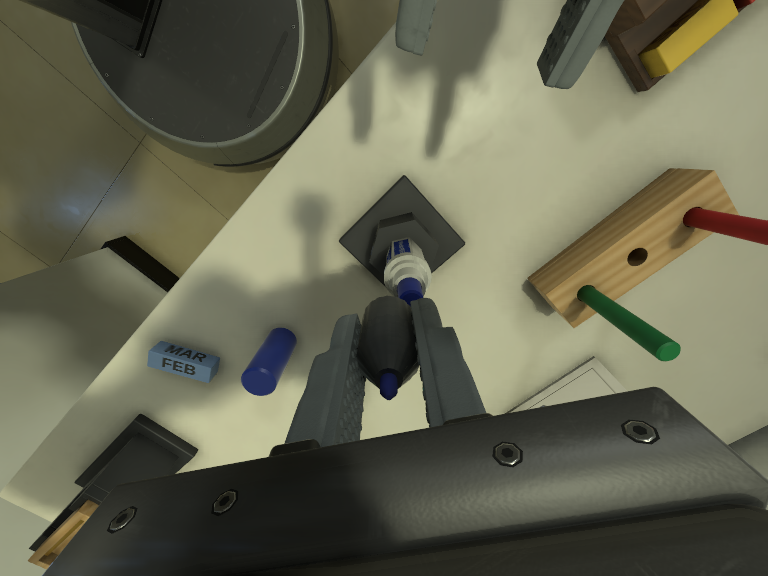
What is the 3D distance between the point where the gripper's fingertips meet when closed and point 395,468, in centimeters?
9.7

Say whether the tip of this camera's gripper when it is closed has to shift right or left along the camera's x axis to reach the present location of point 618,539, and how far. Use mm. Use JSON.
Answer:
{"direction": "right", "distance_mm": 26}

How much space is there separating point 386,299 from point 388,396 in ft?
0.171

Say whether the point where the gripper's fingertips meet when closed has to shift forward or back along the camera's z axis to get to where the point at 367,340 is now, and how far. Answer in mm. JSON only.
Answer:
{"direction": "back", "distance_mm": 31}

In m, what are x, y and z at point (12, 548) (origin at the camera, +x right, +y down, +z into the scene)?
(-0.588, 0.412, 0.514)

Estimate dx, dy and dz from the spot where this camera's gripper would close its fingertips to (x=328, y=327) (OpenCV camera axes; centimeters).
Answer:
(-5.8, 2.3, 17.7)

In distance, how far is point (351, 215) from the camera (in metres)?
0.285

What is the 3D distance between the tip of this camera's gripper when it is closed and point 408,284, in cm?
3.4

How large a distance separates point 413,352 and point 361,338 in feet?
0.071

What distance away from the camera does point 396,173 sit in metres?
0.271

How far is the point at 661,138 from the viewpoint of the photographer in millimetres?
258

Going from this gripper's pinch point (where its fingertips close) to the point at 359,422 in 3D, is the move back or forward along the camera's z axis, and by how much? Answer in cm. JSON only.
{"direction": "back", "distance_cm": 4.3}

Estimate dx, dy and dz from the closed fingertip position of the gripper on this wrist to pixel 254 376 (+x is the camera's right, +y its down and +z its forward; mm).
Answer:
(-110, 56, 118)

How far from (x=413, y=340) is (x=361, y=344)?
0.020 m

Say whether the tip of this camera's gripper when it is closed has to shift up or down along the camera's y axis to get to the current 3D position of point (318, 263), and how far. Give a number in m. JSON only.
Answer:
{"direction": "up", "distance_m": 0.040}

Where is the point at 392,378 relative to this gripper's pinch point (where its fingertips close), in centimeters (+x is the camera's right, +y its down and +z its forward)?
(0.1, 1.3, -4.2)

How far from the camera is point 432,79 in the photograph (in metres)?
0.245

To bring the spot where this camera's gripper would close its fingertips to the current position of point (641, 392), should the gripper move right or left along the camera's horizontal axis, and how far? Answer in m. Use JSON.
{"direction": "right", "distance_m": 0.044}

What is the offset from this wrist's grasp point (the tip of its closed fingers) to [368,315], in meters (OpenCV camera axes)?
(-0.009, -0.005, -0.011)

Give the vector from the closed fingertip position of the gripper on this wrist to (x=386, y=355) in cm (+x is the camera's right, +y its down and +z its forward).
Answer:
(-0.1, 0.6, -3.7)
